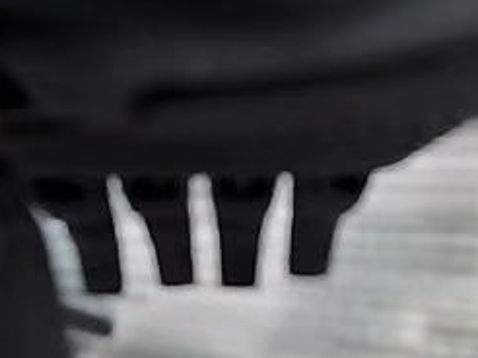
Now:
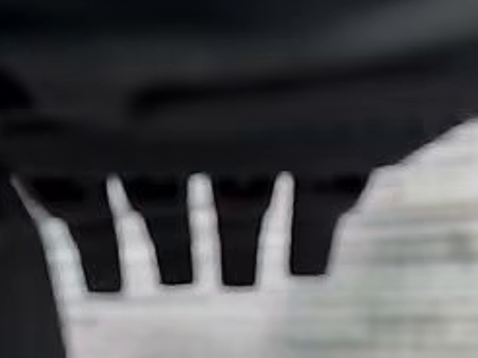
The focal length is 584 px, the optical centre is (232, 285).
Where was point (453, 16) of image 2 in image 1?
on the gripper
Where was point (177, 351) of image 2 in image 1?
[223, 337]
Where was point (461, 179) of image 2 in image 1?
out of view
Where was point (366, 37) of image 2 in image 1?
on the gripper
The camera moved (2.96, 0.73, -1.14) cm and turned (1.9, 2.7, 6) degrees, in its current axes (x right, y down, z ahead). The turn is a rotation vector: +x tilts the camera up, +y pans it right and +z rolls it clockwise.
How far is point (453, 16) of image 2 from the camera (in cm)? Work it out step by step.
Match in image 1: it moves with the camera, so can't triangulate
Depth by eye ~ 5.3 cm
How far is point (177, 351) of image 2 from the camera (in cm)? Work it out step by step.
Match in image 1: (223, 337)
Lens distortion: small
Corrected for the turn = (223, 337) rotated by (-1.9, -2.7, -6) degrees = (202, 359)
Disparity in x = 202 - 177 = 25 px
Pixels from centre = 202 - 232 = -30 px
Depth = (focal length * move right - pixels from centre * move ahead) / disparity = (584 * 2.96 - (-30) * (-1.14)) / 25 = (1728.64 - 34.2) / 25 = 1694.44 / 25 = 67.8 cm
